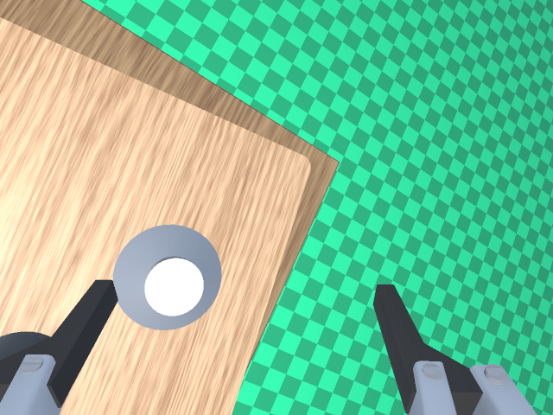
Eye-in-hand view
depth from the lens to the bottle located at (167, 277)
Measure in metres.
~0.189 metres
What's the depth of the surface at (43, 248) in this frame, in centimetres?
~29.4 centimetres
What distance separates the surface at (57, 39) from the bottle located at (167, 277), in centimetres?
~24.9 centimetres
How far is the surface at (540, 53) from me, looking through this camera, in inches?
~59.7 inches
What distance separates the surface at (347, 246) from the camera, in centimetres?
~115.5 centimetres
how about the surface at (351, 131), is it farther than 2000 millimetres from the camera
no
